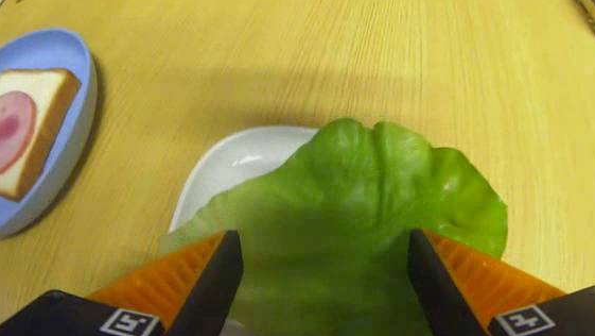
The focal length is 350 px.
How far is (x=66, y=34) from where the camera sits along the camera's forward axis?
224mm

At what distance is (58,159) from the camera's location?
181mm

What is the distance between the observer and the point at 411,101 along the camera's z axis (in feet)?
0.711

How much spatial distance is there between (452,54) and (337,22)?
0.322ft

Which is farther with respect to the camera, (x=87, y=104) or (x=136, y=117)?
(x=136, y=117)

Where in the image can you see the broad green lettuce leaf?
(343, 219)

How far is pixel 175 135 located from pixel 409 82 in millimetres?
163

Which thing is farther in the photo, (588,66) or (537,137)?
(588,66)

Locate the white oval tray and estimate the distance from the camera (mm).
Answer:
(224, 164), 199 mm

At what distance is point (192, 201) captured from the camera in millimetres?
187

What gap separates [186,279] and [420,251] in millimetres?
89

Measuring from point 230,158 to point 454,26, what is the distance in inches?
8.70

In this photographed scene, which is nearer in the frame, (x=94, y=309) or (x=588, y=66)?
(x=94, y=309)

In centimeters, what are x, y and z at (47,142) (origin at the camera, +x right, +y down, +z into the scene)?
(-17.8, -1.0, 20.0)

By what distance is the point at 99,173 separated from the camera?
8.07 inches

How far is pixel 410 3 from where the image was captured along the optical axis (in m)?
0.267

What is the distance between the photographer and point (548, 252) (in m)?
0.159

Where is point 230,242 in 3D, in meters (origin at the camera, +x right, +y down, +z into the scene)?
(-0.029, 0.037, 0.143)

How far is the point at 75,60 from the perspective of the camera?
233 millimetres
